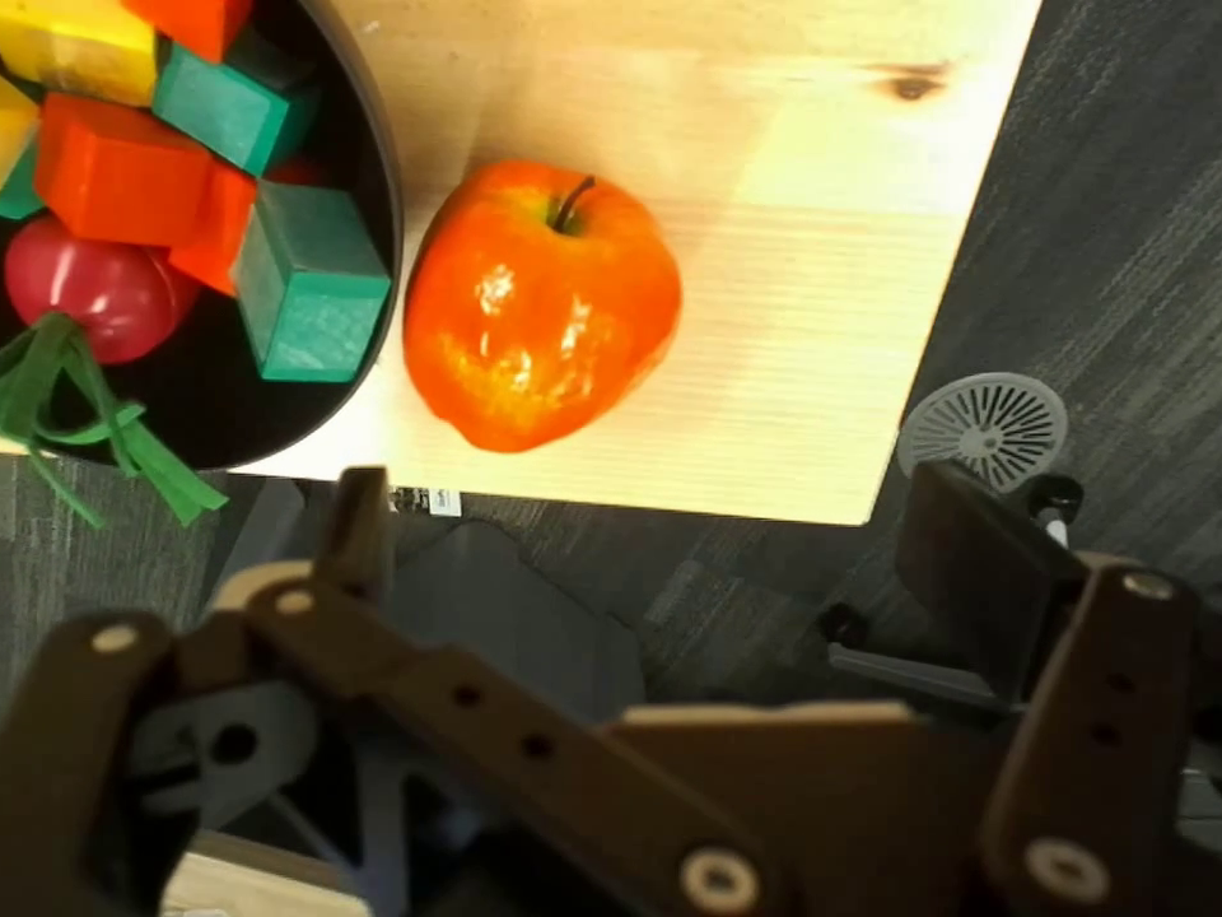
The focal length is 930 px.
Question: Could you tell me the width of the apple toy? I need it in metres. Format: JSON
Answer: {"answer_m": 0.083}

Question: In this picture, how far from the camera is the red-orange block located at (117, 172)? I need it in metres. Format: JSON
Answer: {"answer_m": 0.269}

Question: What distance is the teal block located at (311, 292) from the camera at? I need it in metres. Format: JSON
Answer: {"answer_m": 0.262}

